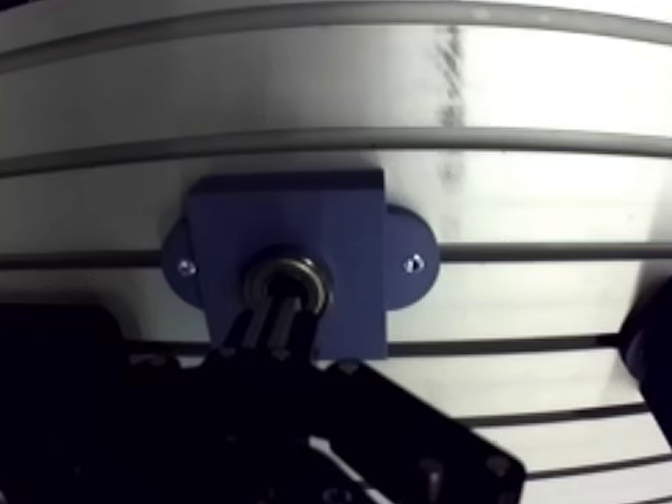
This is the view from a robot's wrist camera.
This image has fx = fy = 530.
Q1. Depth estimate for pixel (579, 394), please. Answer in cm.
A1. About 25.1 cm from the camera.

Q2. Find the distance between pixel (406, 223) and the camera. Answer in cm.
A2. 20.8 cm, roughly.

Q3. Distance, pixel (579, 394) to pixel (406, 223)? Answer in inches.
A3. 5.5 in or so.

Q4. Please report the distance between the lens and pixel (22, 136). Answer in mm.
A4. The depth is 209 mm.

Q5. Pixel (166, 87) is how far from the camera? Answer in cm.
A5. I'd say 19.7 cm.

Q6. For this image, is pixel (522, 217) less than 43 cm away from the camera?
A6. yes

